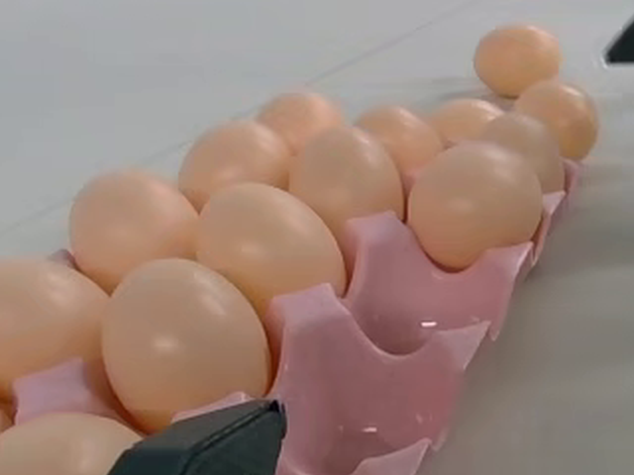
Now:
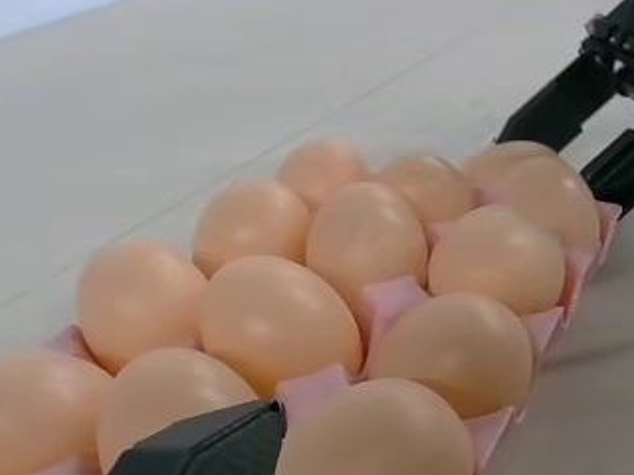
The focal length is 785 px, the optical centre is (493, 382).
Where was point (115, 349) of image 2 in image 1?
[110, 268]
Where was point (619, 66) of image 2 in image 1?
moved
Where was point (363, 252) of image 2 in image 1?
[349, 190]
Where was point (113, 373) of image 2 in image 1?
[110, 289]
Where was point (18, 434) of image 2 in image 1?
[22, 336]
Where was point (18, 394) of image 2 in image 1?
[22, 299]
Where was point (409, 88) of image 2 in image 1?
[387, 60]
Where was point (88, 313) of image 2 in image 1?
[80, 238]
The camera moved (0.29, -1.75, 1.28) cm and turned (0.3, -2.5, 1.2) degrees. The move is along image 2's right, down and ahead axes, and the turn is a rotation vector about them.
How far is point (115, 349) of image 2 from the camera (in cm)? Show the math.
In image 1: (110, 268)
Lens distortion: small
Corrected for the turn = (110, 268) rotated by (-0.3, 2.5, -1.2) degrees = (150, 282)
Disparity in y = 282 - 349 = -67 px
Pixels from centre = 282 - 382 = -100 px
Depth = (focal length * move down - pixels from centre * move ahead) / disparity = (785 * (-1.75) - (-100) * 1.28) / (-67) = (-1373.75 - (-128)) / (-67) = -1245.75 / (-67) = 18.6 cm
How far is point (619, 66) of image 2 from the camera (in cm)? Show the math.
In image 1: it moved, so can't triangulate
Estimated depth ≈ 29.3 cm
